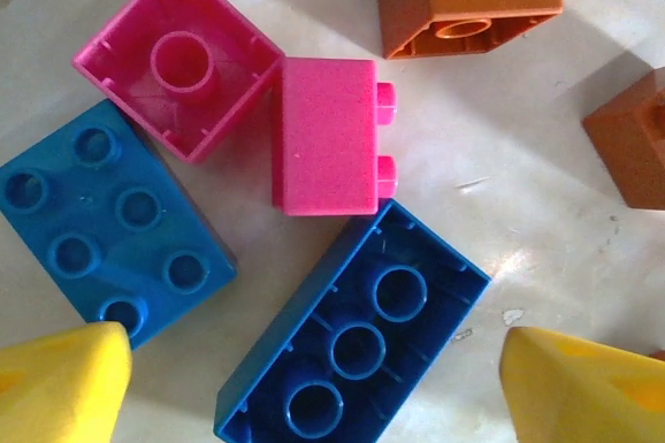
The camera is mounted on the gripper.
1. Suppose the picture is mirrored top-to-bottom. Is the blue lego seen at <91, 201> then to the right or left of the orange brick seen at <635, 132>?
Left
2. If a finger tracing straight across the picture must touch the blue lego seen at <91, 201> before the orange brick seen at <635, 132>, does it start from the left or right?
Left
